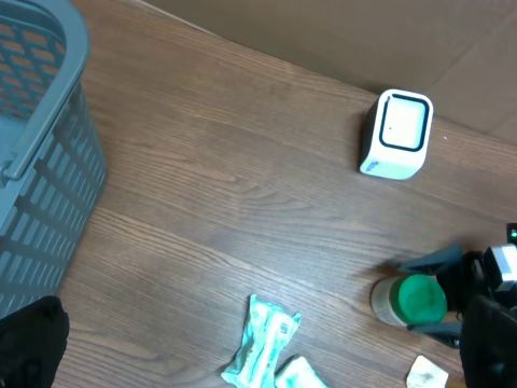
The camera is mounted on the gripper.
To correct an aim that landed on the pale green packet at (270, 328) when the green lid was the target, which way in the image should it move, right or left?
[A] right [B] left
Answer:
A
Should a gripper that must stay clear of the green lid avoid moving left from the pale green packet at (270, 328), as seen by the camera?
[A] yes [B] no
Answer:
B
